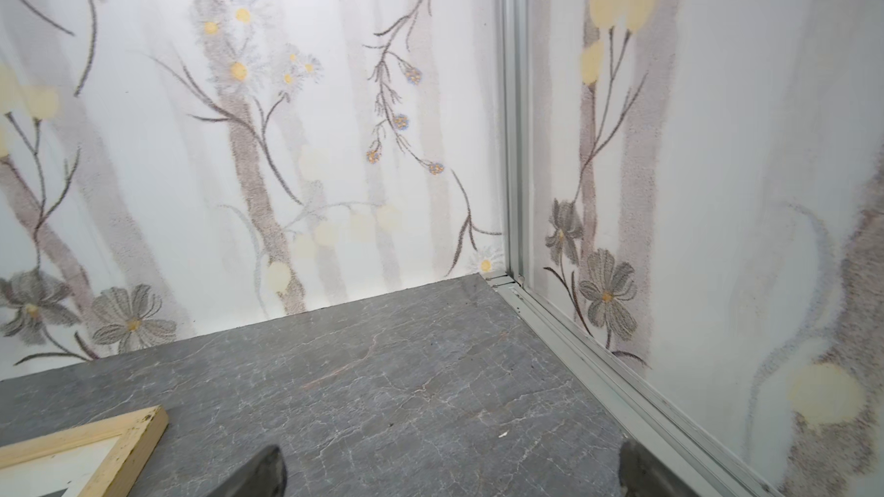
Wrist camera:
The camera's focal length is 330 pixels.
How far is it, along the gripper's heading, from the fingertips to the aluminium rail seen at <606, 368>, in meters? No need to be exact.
Still 0.23 meters.
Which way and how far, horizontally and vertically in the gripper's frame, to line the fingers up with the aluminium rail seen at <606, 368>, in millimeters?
The gripper should go 183 millimeters right and 176 millimeters down.
